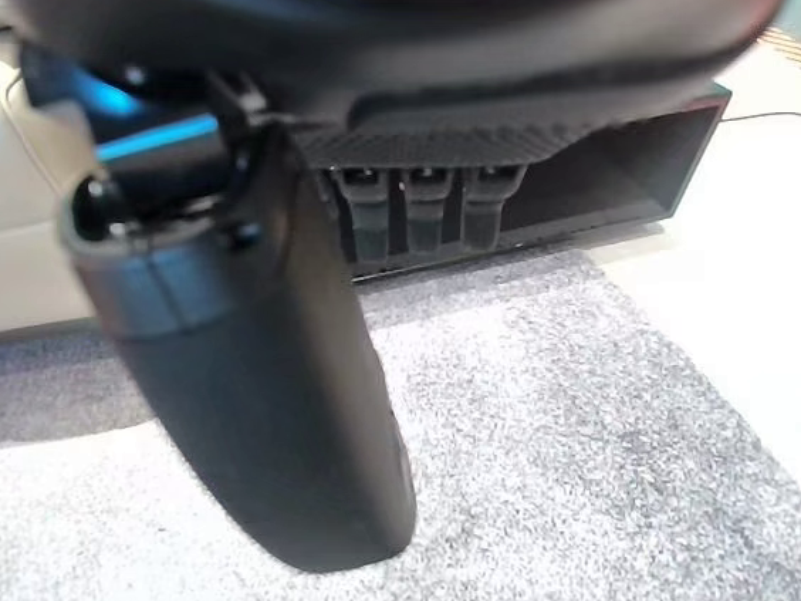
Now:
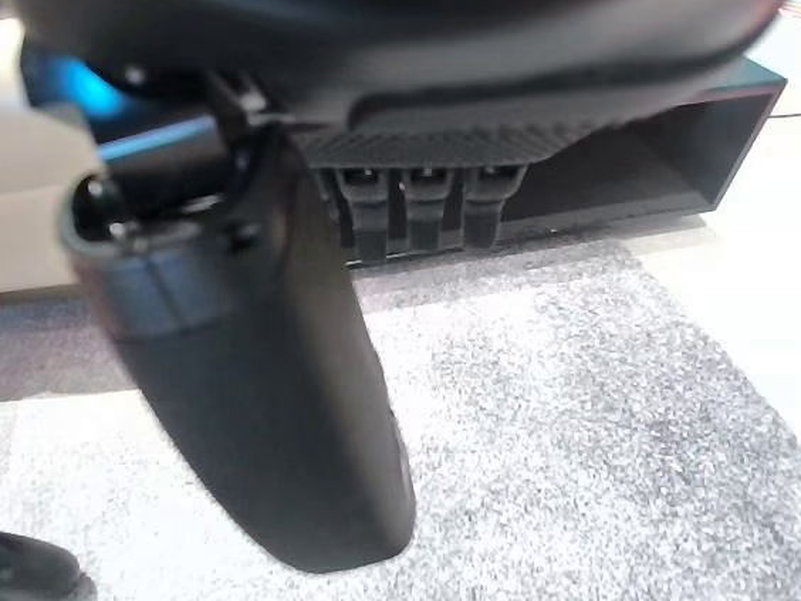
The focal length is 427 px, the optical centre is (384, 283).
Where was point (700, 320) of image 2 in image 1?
[663, 327]
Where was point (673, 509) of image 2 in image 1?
[648, 520]
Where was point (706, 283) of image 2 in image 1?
[668, 290]
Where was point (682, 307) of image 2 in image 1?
[645, 315]
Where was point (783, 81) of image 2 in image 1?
[728, 94]
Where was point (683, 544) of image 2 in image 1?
[659, 556]
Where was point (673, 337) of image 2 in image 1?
[639, 345]
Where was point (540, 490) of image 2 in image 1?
[518, 511]
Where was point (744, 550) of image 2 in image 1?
[717, 558]
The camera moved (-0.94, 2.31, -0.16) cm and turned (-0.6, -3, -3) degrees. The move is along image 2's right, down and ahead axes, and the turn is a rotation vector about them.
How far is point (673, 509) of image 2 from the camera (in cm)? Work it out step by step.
Same point in image 1: (648, 520)
Lens distortion: small
With the camera's turn undone = (648, 520) rotated by (0.6, 3, 3) degrees = (665, 537)
Parallax in y = 537 - 509 = 28 px
Pixels from centre = 537 - 283 = 254 px
Depth = (focal length * move down - pixels from centre * move ahead) / parallax = (427 * 2.31 - 254 * (-0.16)) / 28 = (986.37 - (-40.64)) / 28 = 1027.01 / 28 = 36.7 cm
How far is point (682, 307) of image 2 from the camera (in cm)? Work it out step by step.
Same point in image 1: (645, 315)
Lens distortion: small
With the camera's turn undone = (645, 315) rotated by (0.6, 3, 3) degrees = (674, 326)
Parallax in y = 326 - 307 = 19 px
Pixels from centre = 326 - 283 = 43 px
Depth = (focal length * move down - pixels from centre * move ahead) / parallax = (427 * 2.31 - 43 * (-0.16)) / 19 = (986.37 - (-6.88)) / 19 = 993.25 / 19 = 52.3 cm
